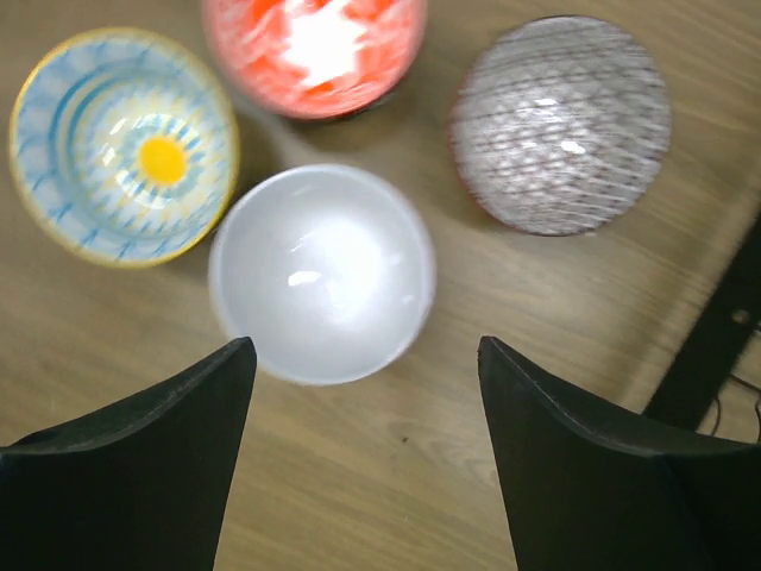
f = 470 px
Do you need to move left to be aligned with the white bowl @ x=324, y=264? Yes
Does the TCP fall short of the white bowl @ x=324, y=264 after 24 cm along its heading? No
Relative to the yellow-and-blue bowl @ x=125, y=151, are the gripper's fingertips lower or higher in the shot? Lower
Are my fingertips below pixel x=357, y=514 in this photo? No
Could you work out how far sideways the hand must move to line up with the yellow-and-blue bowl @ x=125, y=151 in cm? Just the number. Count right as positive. -15.7
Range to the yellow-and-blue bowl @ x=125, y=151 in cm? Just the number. 29.4
